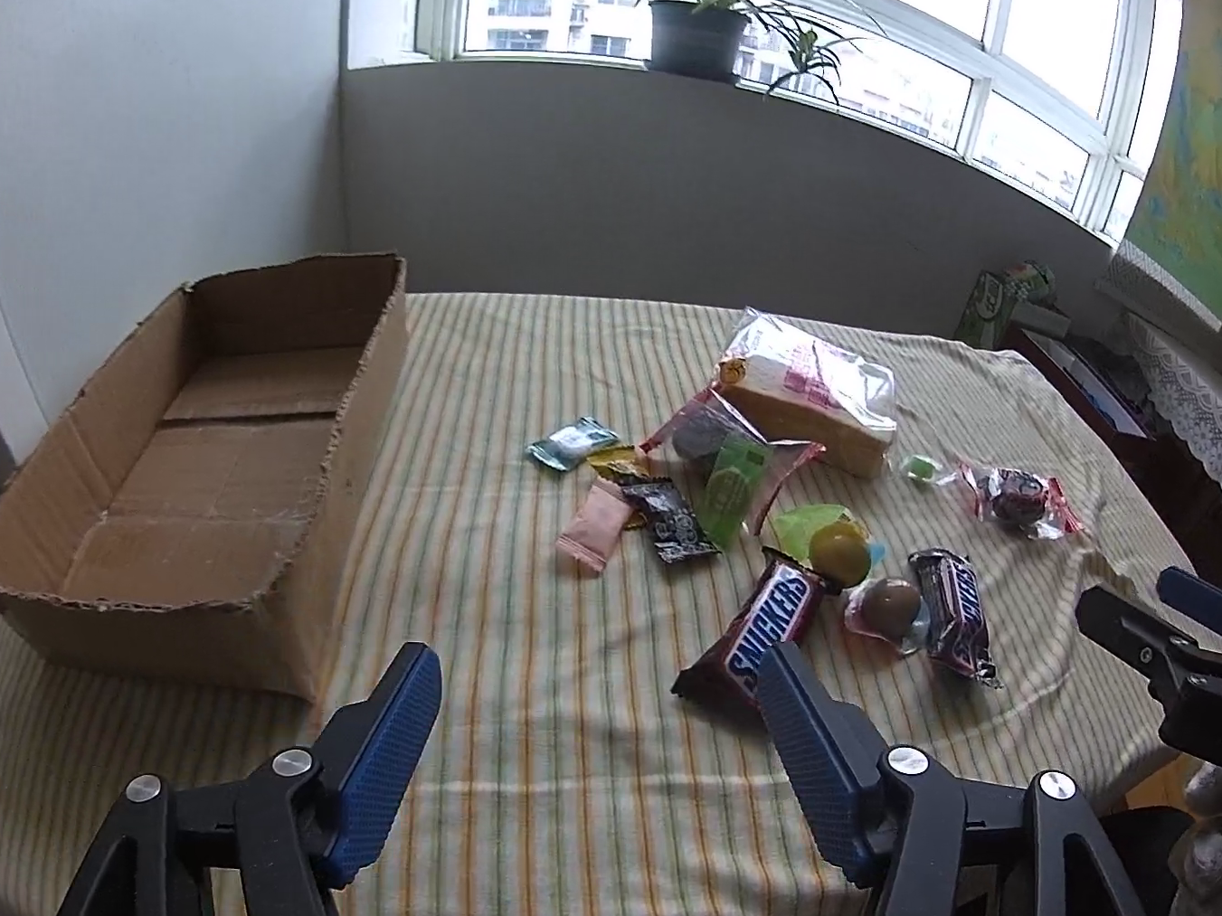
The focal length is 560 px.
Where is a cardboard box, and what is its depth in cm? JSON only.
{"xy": [175, 533], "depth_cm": 20.3}
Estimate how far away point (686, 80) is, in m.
0.589
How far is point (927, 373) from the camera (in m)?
0.400
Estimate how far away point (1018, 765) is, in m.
0.166
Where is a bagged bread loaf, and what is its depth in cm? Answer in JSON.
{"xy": [799, 386], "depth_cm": 28.3}
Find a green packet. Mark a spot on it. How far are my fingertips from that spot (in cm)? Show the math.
Where the fingertips would meet: pixel (599, 647), depth ≈ 13.1 cm
Green packet: pixel (724, 505), depth ≈ 23.9 cm
Ahead = object depth - fingertip depth = 23.9 - 13.1 = 10.8 cm
Right of the fingertips ≈ 5.4 cm
Down from the fingertips ≈ -3.4 cm
Total distance = √(ahead² + right² + down²) = √(10.8² + 5.4² + (-3.4)²) = 12.5 cm
